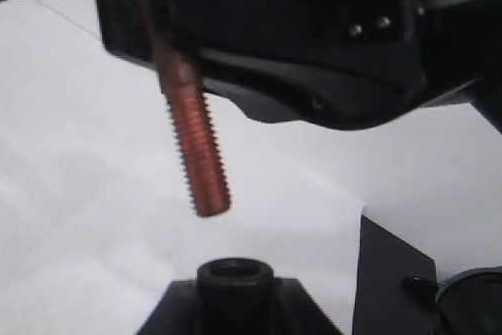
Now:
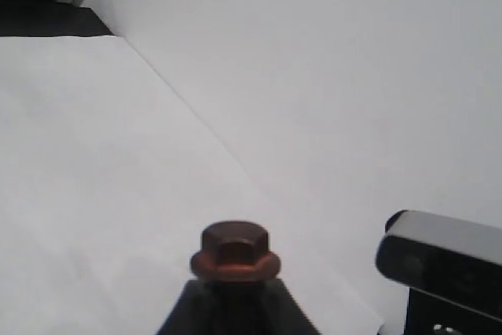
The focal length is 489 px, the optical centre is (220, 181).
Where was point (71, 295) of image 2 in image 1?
[48, 243]
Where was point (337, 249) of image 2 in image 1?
[299, 147]
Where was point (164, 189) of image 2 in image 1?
[115, 131]
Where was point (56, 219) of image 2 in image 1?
[11, 179]
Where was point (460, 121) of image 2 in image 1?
out of view
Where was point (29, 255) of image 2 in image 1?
out of view
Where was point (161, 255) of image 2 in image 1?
[129, 190]
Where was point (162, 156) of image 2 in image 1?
[105, 103]
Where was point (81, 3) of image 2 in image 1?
out of view
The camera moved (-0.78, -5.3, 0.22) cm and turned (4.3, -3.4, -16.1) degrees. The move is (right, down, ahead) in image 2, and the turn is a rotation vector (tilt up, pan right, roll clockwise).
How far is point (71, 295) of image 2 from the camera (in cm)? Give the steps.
Same point in image 1: (48, 243)
Lens distortion: small
Without the rotation = (48, 243) rotated by (-4.3, 3.4, 16.1) degrees = (63, 233)
Parallax in y = 233 - 295 = -62 px
Pixels from centre = 233 - 181 = 52 px
Depth = (focal length · move down - pixels from centre · move ahead) / parallax = (489 · (-5.3) - 52 · 0.22) / (-62) = (-2591.7 - 11.44) / (-62) = -2603.14 / (-62) = 42.0 cm
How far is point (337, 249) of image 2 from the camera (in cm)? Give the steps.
Same point in image 1: (299, 147)
Lens distortion: small
Without the rotation = (299, 147) rotated by (-4.3, 3.4, 16.1) degrees = (330, 211)
Parallax in y = 211 - 249 = -38 px
Pixels from centre = 211 - 181 = 30 px
Depth = (focal length · move down - pixels from centre · move ahead) / parallax = (489 · (-5.3) - 30 · 0.22) / (-38) = (-2591.7 - 6.6) / (-38) = -2598.3 / (-38) = 68.4 cm
